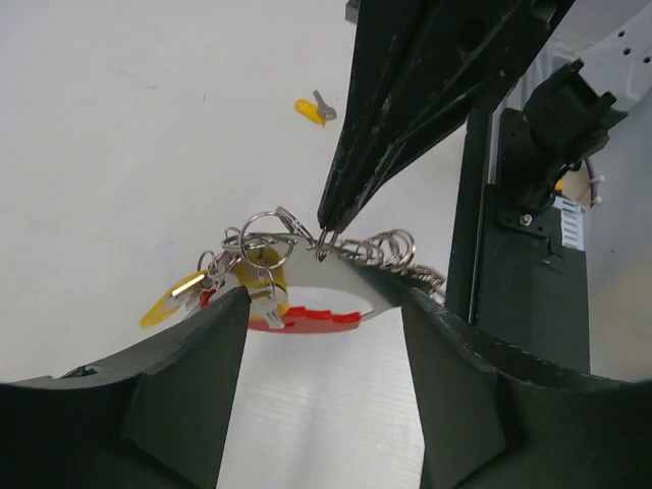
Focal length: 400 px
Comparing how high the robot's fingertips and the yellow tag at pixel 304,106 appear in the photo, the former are lower.
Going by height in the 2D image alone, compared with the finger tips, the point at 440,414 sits lower.
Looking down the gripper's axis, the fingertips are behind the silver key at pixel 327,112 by 39.3 centimeters.
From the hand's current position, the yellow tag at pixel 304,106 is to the left.
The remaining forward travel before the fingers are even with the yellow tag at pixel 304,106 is 39.9 centimeters.
